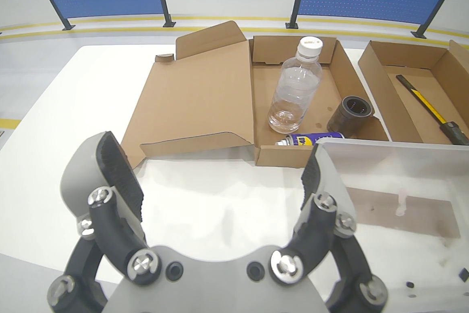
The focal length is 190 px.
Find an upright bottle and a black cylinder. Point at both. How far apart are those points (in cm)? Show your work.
Upright bottle: at (296, 90), depth ≈ 29.5 cm
Black cylinder: at (350, 113), depth ≈ 32.4 cm
Offset across the image ≈ 11.0 cm
Depth offset = 32.4 − 29.5 = 2.9 cm
Straight-line distance = √(offset across the image² + depth offset²) = √(11.0² + 2.9²) = 11.4 cm
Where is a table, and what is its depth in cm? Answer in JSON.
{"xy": [40, 139], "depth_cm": 42.8}
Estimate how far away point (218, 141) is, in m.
0.294
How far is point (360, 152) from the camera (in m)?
0.280
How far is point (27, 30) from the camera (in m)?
2.609
